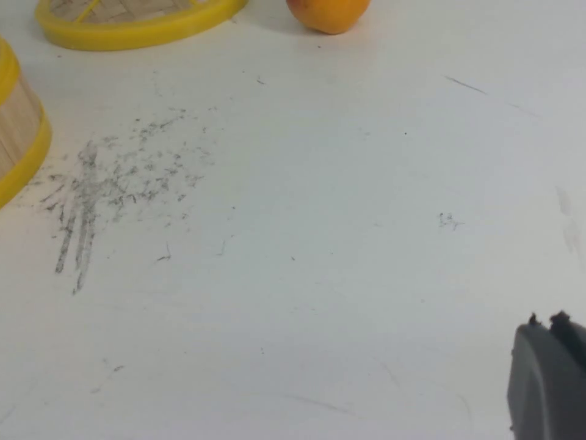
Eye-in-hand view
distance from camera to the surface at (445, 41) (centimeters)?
Depth: 47.3 cm.
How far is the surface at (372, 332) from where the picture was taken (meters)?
Close to 0.262 m.
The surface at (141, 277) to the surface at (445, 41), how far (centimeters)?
Close to 32.7 cm.
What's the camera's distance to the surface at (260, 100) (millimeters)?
The depth is 437 mm.
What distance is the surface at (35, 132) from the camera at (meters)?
Around 0.404 m.
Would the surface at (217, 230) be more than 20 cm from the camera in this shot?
yes
